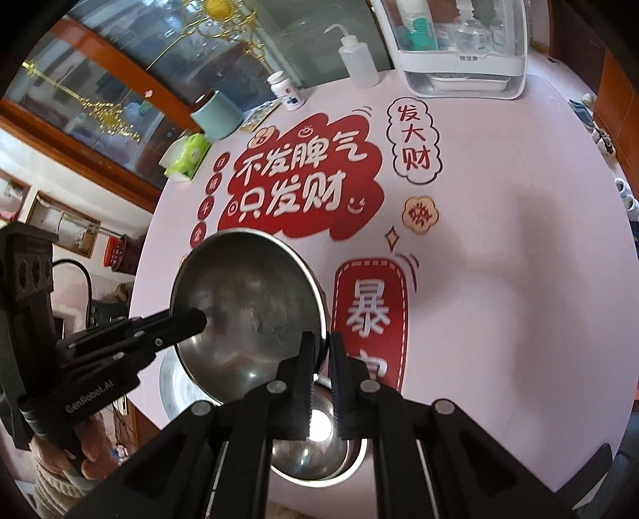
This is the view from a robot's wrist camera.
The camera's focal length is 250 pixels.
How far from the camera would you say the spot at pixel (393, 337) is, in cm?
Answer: approximately 27.4 cm
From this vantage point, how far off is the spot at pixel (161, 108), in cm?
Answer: approximately 52.4 cm
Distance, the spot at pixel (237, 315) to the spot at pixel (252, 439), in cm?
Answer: approximately 11.3 cm
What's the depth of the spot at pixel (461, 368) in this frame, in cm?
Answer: approximately 23.1 cm
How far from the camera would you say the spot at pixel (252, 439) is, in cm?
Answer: approximately 5.4 cm
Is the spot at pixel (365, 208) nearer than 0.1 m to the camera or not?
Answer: no
